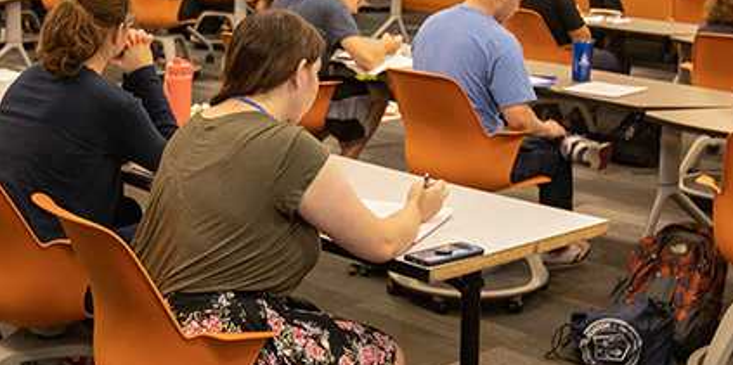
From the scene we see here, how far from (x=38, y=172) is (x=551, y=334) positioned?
194 centimetres

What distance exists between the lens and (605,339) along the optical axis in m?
3.91

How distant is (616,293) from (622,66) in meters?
3.21

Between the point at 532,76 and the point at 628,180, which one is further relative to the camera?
the point at 628,180

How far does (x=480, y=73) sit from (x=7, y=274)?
1.96m

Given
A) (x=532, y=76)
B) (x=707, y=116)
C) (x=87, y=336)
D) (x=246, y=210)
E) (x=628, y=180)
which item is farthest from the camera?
(x=628, y=180)

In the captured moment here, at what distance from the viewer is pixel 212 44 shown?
35.7 feet

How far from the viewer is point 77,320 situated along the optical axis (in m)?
3.01

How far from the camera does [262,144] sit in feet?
7.85

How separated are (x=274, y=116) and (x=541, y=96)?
2.41m

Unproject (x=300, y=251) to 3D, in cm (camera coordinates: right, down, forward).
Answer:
(-13, 14, 249)

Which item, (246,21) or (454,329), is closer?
(246,21)

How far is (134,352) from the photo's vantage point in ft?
7.79

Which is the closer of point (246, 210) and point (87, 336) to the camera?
point (246, 210)

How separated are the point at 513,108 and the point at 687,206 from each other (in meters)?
0.69

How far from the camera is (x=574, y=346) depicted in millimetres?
4019

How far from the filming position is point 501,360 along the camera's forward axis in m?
3.99

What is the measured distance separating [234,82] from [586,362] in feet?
6.08

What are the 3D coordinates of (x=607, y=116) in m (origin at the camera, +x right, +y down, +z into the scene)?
(1.13, -0.31, 5.82)

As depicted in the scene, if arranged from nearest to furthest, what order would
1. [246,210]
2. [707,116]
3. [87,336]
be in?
1. [246,210]
2. [87,336]
3. [707,116]

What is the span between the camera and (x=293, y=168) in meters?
2.39

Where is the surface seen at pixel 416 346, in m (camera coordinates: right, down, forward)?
(0.16, 0.53, 4.09)

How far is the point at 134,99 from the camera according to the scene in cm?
306
